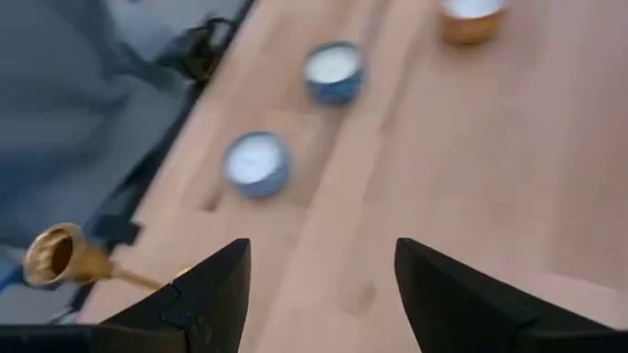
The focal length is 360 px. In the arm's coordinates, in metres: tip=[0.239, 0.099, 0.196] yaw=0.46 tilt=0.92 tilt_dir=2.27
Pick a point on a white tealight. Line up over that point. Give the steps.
White tealight: at (332, 64)
Where the gripper would land: (377, 340)
Gap right in the image ≈ -0.010 m
Gap up in the image ≈ 0.259 m
Image right, in the arm's axes = (cos(yaw), sin(yaw)) = (cos(0.46), sin(0.46)) = (0.896, 0.444)
Image up, in the arm's axes = (-sin(yaw), cos(yaw)) = (-0.444, 0.896)
Move = gap right × image right + gap up × image up = -0.010 × (0.896, 0.444) + 0.259 × (-0.444, 0.896) = (-0.124, 0.228) m
Target = tip + move = (0.239, 0.099) + (-0.124, 0.228) = (0.115, 0.327) m
Distance to move = √((-0.124)² + 0.228²) = 0.260 m
Lined up to begin with (within 0.02 m)? 0.260 ≥ 0.02, so no
